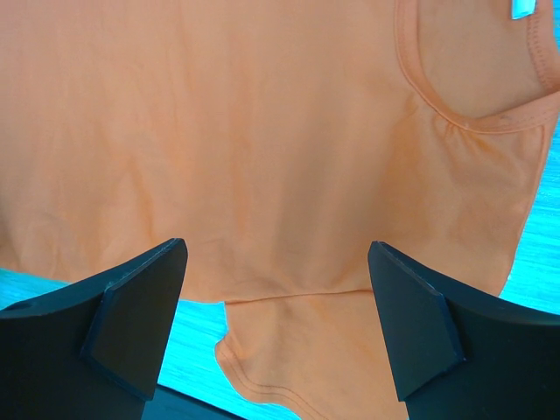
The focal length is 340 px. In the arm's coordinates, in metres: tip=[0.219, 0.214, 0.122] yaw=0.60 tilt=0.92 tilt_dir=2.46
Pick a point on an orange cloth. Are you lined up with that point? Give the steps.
Orange cloth: at (283, 135)
Spot straight below the gripper: (330, 233)
Gap right in the image ≈ -0.036 m
Gap up in the image ≈ 0.074 m
Image right, in the arm's axes = (cos(yaw), sin(yaw)) = (cos(0.60), sin(0.60)) = (0.825, 0.565)
Image up, in the arm's axes = (-sin(yaw), cos(yaw)) = (-0.565, 0.825)
Move = gap right · image right + gap up · image up = -0.036 · (0.825, 0.565) + 0.074 · (-0.565, 0.825) = (-0.072, 0.041) m
Goal = tip + move = (0.219, 0.214) + (-0.072, 0.041) = (0.147, 0.255) m
Length of the move = √((-0.072)² + 0.041²) = 0.083 m
Lined up (within 0.02 m)? 0.083 ≥ 0.02, so no
